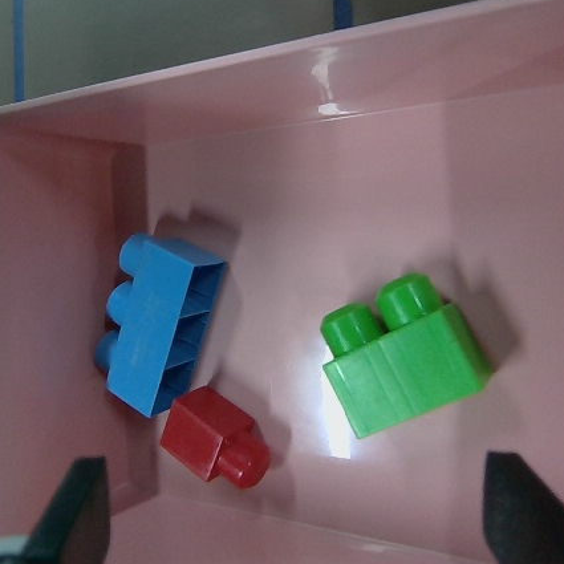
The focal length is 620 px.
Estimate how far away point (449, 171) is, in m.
0.299
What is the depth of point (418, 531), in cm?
31.6
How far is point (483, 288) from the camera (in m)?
0.294
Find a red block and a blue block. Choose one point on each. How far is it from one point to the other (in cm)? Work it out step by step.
Red block: at (207, 434), depth ≈ 33.5 cm
Blue block: at (159, 308), depth ≈ 34.1 cm
Gap in the image plane ≈ 7.3 cm
Depth gap = 34.1 − 33.5 = 0.6 cm
Total distance = √(gap in the image plane² + depth gap²) = √(7.3² + 0.6²) = 7.3 cm
